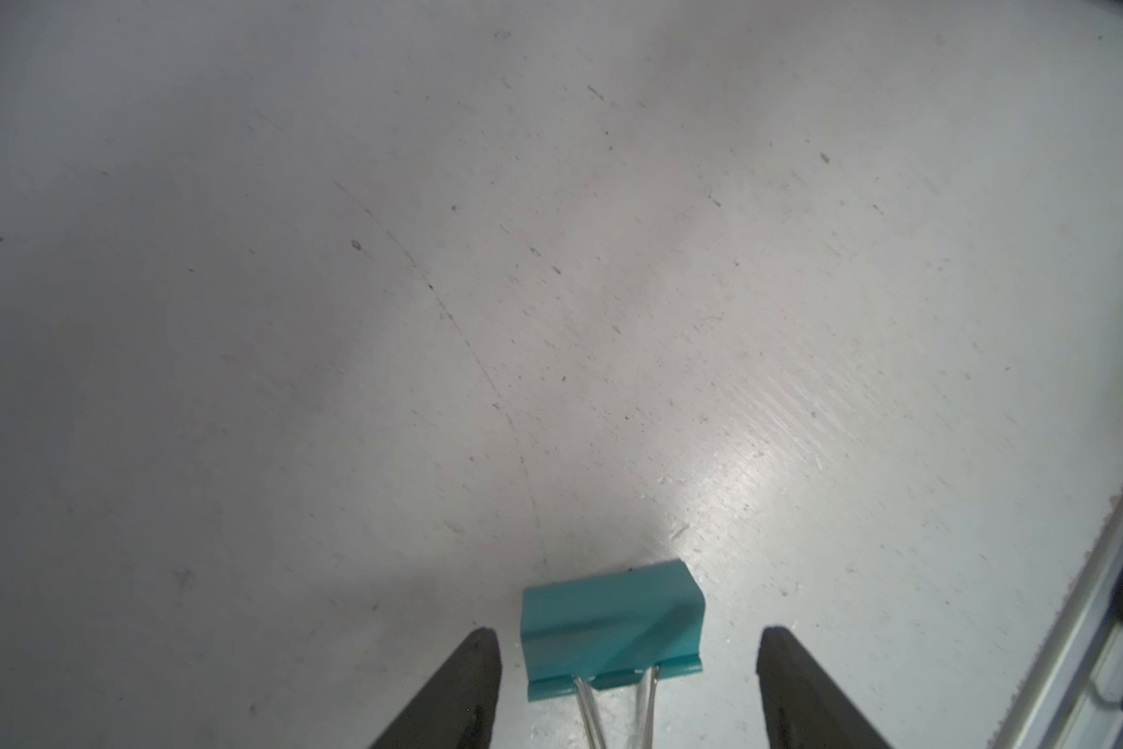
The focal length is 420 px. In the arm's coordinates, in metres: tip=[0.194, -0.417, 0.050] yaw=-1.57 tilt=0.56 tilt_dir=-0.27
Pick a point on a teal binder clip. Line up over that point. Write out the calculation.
Teal binder clip: pixel (609, 622)
Going straight down, the gripper lands at: (602, 618)
Gap right in the picture ≈ 0.002 m
Gap up in the picture ≈ -0.001 m
Picture right, in the arm's axes = (cos(yaw), sin(yaw)) = (cos(-1.57), sin(-1.57)) = (0.001, -1.000)
Picture up, in the arm's axes = (-sin(yaw), cos(yaw)) = (1.000, 0.001)
Move = gap right × picture right + gap up × picture up = 0.002 × (0.001, -1.000) + (-0.001) × (1.000, 0.001) = (-0.001, -0.002) m
New position = tip + move = (0.194, -0.417) + (-0.001, -0.002) = (0.193, -0.419) m
Distance to move = √((-0.001)² + (-0.002)²) = 0.002 m
Lined up already (within 0.02 m)? 0.002 < 0.02, so yes
